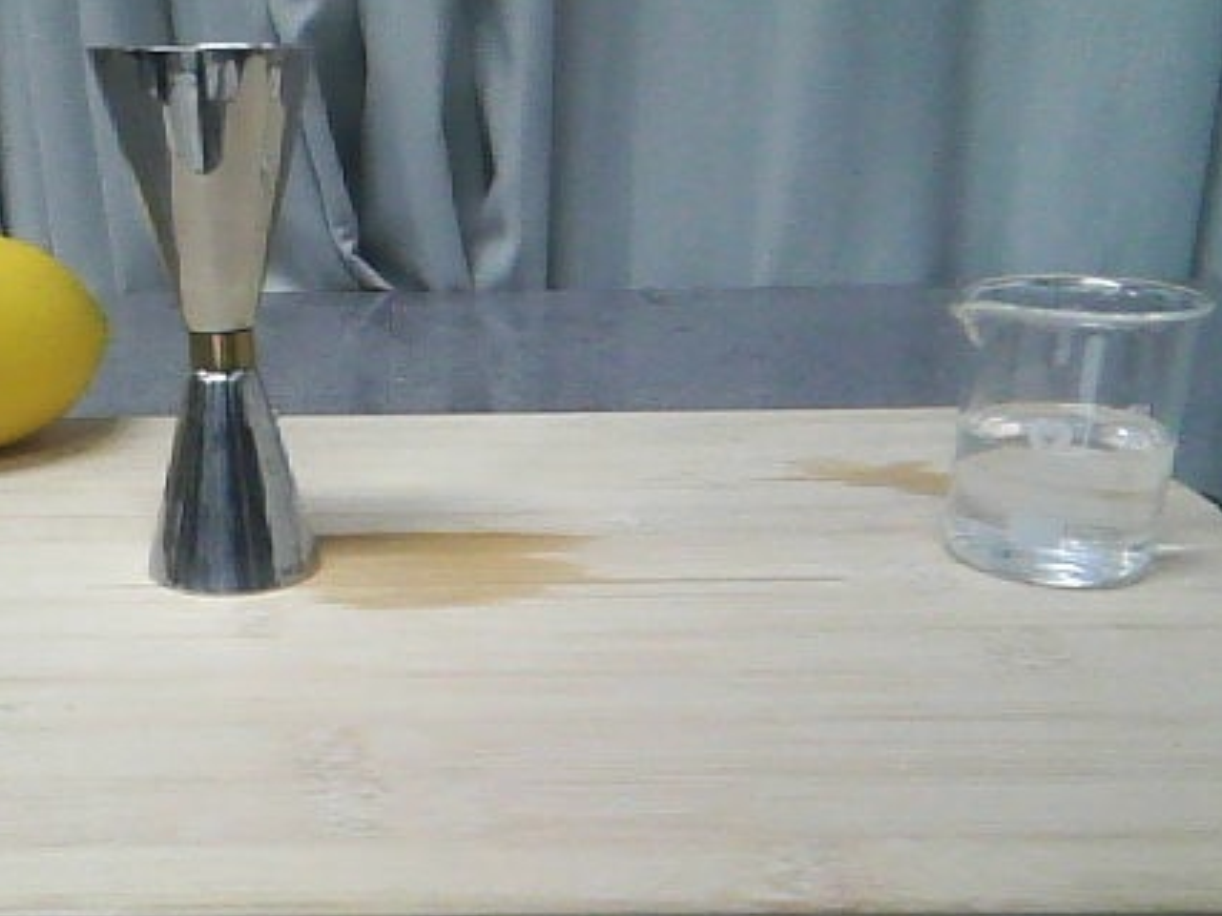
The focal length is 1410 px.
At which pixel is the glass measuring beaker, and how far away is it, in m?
(1063, 462), 0.300 m
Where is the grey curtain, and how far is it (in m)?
(442, 130), 0.739 m
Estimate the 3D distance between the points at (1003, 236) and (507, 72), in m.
0.288
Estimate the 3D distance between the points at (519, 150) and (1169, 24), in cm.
33.1
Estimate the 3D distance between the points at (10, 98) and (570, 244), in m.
0.312
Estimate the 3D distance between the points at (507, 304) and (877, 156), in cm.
20.5
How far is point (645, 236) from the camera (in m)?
0.785
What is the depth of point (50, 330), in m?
0.398
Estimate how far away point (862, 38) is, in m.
0.712
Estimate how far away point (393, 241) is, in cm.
75.5
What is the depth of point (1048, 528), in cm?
30.5
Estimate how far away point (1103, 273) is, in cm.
75.9
